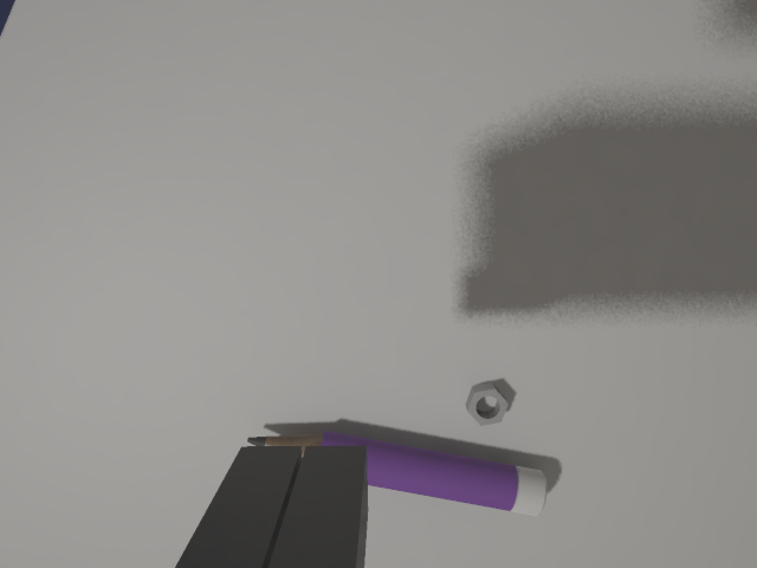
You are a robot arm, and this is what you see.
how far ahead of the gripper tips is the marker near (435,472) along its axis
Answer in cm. 7.3
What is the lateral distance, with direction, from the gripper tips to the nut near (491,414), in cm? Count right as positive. +5.5
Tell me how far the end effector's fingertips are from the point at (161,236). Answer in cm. 11.8
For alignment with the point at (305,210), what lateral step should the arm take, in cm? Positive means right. -1.2
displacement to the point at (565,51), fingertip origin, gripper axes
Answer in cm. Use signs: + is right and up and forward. (+7.6, +10.3, +9.0)
